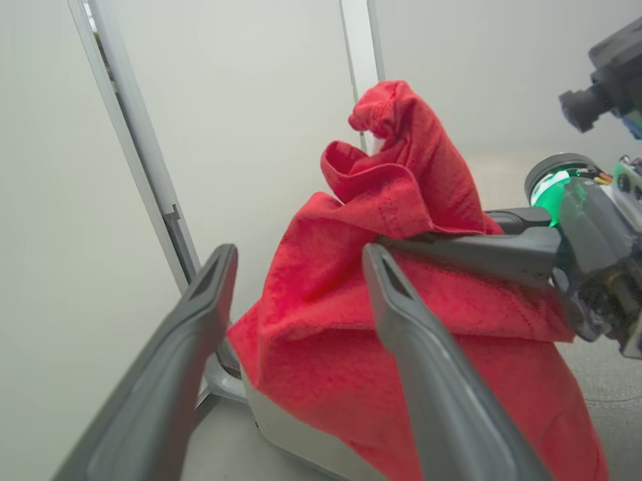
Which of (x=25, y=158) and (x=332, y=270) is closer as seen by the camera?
(x=332, y=270)

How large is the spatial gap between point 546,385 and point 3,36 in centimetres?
72.0

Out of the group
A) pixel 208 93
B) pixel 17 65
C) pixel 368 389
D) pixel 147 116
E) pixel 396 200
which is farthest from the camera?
pixel 208 93

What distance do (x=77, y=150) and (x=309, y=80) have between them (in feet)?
2.676

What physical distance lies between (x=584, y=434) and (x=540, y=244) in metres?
0.108

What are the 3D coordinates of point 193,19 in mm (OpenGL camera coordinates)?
(-283, 494, -692)

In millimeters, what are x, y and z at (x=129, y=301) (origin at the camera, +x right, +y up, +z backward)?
(-361, -116, -603)

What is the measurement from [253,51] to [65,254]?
0.691 m

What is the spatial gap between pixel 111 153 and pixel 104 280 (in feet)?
0.750

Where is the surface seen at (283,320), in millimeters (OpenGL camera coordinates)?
(-18, -39, -159)

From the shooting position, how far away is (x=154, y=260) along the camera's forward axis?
0.649 metres

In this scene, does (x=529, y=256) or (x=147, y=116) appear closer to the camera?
(x=529, y=256)

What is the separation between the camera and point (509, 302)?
0.154 meters

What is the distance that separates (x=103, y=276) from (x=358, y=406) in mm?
566

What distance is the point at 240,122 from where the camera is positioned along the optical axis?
0.836 metres

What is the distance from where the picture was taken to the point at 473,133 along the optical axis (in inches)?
46.72

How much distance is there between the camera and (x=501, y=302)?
0.155 meters

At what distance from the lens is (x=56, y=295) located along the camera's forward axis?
496mm

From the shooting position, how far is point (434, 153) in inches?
5.53

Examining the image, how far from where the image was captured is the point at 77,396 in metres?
0.524

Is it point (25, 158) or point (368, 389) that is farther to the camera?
point (25, 158)

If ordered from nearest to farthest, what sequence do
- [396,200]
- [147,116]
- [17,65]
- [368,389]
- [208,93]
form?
[396,200]
[368,389]
[17,65]
[147,116]
[208,93]

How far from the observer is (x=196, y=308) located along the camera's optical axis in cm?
7.8
